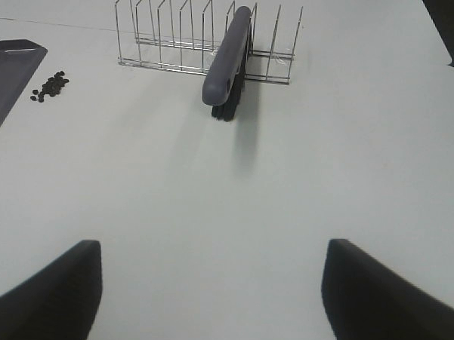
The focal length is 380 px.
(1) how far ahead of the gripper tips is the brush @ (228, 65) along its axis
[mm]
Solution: Along the tool axis, the brush @ (228, 65) sits beyond the tool tip by 353 mm.
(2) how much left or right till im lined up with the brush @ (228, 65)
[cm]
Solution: The horizontal offset in the image from the tool tip to the brush @ (228, 65) is 2.6 cm to the right.
